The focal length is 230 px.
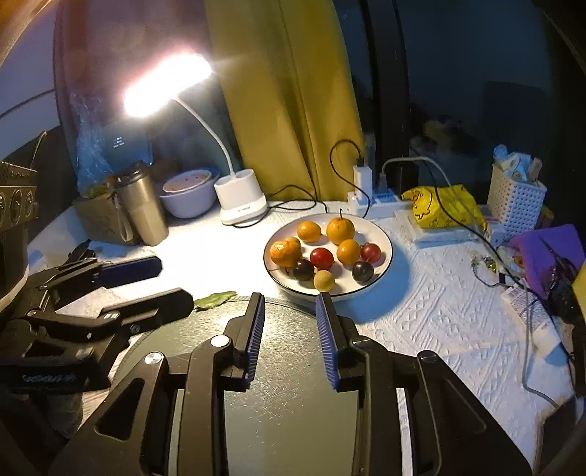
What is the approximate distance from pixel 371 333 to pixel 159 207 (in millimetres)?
437

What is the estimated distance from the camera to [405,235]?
0.342m

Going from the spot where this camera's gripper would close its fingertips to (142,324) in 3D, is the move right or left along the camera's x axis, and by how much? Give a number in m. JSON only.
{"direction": "left", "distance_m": 0.071}

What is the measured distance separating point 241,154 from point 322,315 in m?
0.444

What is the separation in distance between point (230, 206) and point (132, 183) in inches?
8.56

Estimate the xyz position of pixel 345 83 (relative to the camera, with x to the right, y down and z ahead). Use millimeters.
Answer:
(88, -250, 291)

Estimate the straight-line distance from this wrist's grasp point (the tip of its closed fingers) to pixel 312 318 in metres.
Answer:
0.132

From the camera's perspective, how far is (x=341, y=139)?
381 millimetres

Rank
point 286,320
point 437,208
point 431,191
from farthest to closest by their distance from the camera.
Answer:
point 431,191
point 437,208
point 286,320

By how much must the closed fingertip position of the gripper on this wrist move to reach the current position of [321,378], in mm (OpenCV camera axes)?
(28, 97, 57)

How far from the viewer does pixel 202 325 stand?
0.254 meters

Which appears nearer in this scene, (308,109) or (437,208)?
(437,208)

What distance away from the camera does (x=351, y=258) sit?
0.289 m

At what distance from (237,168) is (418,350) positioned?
0.472 metres

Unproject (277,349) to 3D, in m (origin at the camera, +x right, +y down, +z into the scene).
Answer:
(-0.014, 0.116, 0.219)

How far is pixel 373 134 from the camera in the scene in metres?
0.423

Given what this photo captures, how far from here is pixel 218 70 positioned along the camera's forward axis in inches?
12.97

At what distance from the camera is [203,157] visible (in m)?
0.526

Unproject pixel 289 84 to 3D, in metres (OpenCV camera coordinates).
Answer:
(-0.003, -0.276, 0.336)

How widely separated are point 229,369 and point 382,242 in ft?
0.940

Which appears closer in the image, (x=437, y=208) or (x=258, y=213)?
(x=437, y=208)

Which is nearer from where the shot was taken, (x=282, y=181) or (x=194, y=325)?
(x=194, y=325)

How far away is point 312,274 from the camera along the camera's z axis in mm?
283

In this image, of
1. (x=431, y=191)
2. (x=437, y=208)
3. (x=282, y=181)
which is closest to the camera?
(x=437, y=208)

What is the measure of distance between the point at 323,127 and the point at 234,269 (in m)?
0.295

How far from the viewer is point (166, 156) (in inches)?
20.37

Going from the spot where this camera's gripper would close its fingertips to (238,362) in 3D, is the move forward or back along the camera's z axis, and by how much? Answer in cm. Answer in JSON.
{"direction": "back", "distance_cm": 5.7}
